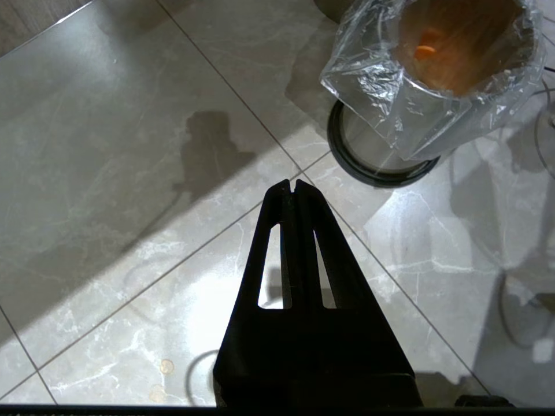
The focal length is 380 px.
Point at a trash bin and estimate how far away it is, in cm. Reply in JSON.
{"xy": [433, 71], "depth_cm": 65.2}
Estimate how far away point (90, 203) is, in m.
0.732
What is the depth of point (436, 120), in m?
0.451
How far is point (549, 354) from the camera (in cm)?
65.6
